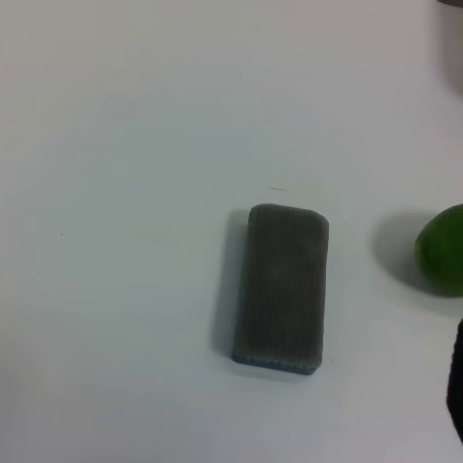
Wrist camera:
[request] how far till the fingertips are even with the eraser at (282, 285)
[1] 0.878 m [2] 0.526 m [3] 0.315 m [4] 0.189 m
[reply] 4
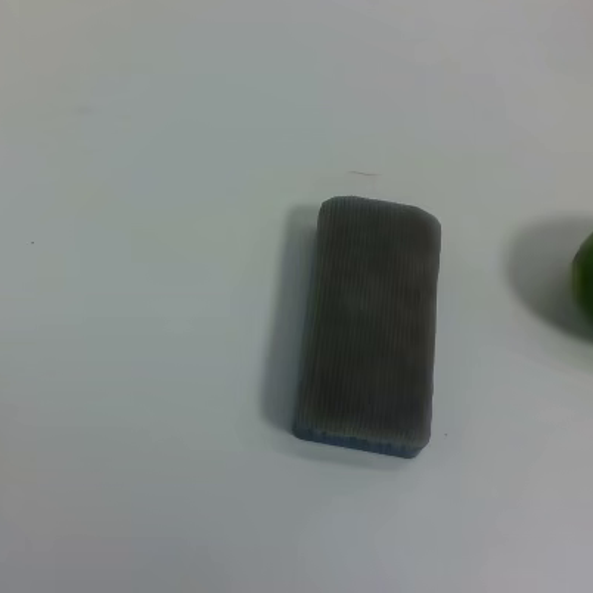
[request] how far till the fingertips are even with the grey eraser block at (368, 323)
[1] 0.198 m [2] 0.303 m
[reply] 1
